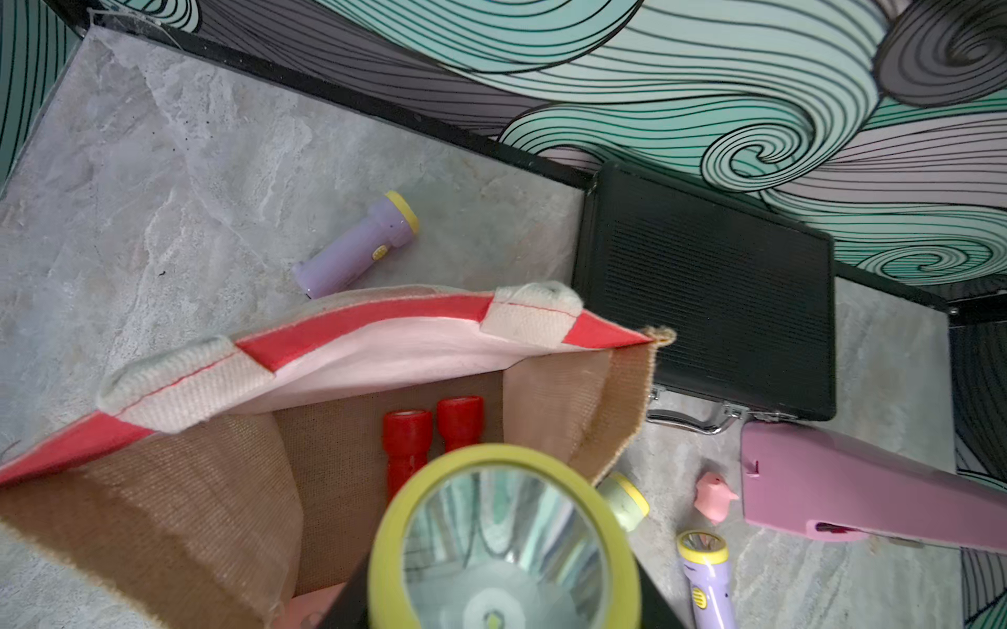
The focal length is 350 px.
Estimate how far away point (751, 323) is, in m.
0.38
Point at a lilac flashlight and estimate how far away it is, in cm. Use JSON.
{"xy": [386, 230], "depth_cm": 33.7}
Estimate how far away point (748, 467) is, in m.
0.40
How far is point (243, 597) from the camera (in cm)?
14.7
